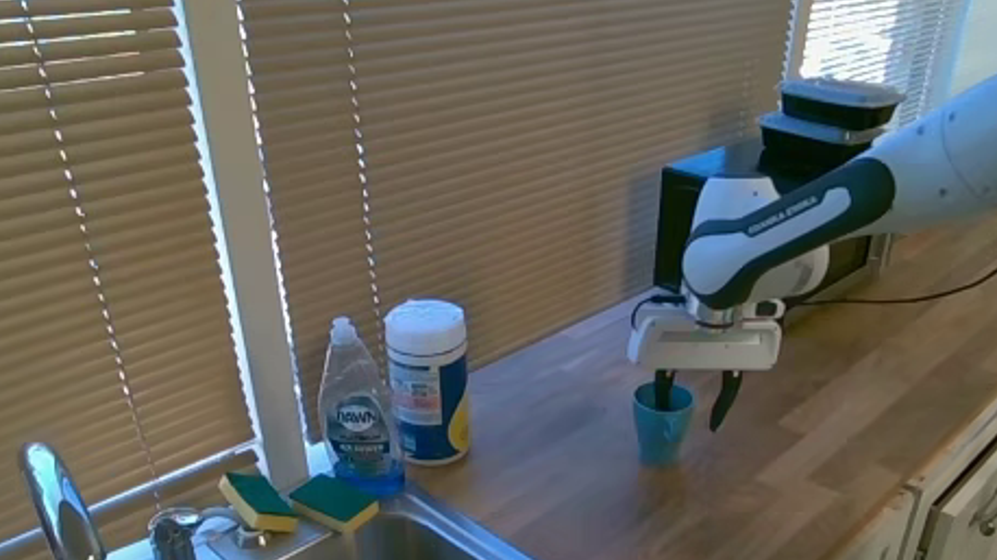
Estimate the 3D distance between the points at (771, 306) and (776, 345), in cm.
6.3
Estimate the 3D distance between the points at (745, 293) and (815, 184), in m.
0.14
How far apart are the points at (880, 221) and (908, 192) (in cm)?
3.4
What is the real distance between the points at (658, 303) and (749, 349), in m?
0.14
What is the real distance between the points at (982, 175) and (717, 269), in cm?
26.3
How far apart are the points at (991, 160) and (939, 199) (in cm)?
5.6
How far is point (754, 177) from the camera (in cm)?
101.9
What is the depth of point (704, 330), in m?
1.11
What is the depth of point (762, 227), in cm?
88.7
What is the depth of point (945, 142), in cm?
76.3
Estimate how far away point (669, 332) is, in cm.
111.5
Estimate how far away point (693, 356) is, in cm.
113.3
